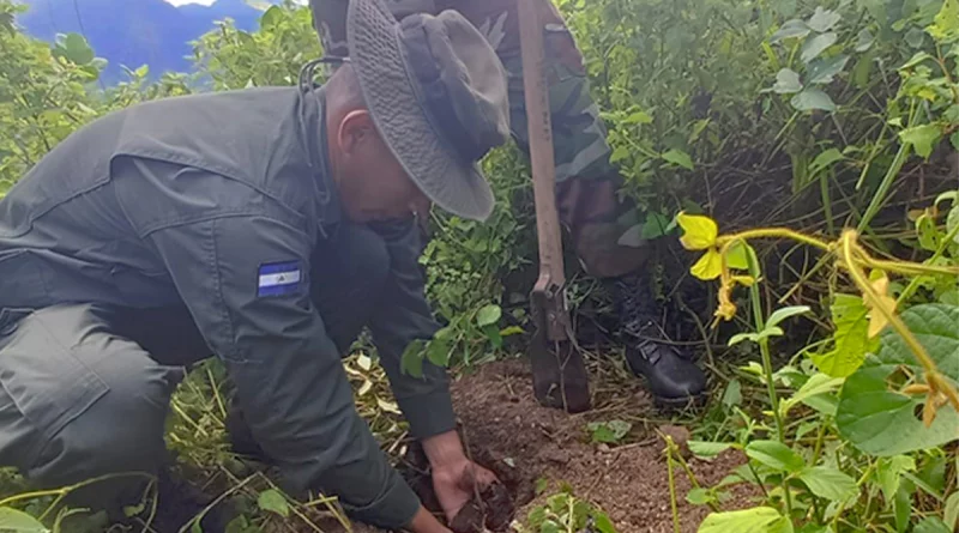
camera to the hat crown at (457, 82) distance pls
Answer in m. Around 1.61 m
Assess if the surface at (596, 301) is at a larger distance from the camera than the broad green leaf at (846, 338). Yes
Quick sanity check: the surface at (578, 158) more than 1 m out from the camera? Yes
